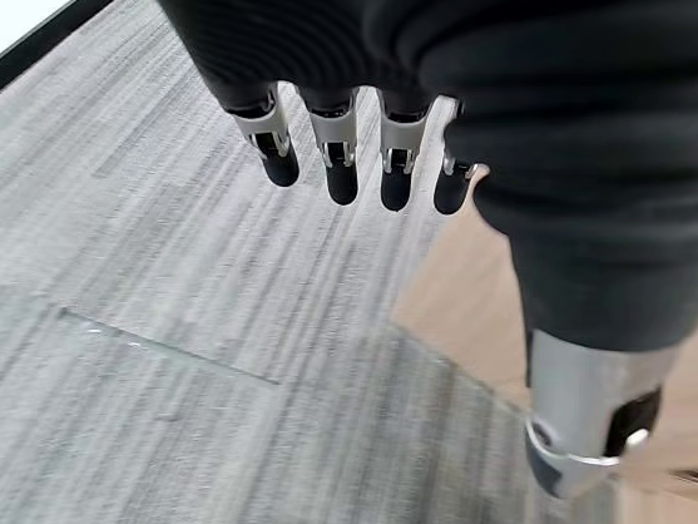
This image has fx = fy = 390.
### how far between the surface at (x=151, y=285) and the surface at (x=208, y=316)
About 3.9 inches.

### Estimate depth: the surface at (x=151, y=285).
Roughly 23.2 inches.

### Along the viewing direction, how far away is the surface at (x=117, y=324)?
The surface at (x=117, y=324) sits about 21.8 inches away.

